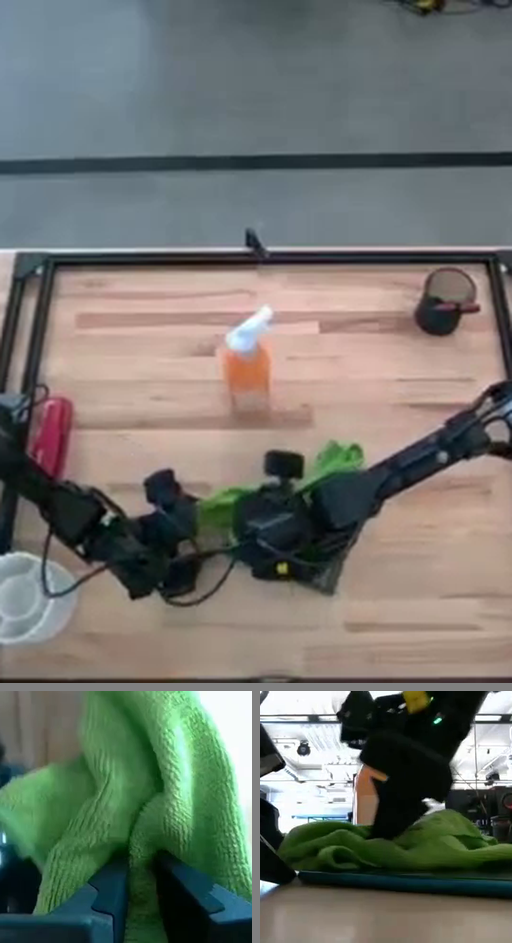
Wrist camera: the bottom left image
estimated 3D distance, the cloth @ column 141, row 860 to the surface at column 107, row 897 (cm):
3.3
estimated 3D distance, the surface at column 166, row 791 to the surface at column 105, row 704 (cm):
4.6
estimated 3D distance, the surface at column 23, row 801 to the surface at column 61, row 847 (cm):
2.6
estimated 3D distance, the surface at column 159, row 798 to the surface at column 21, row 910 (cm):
8.1
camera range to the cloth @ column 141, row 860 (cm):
9.7
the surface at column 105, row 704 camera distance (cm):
10.8
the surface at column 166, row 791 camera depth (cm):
9.7
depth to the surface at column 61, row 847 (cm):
9.4
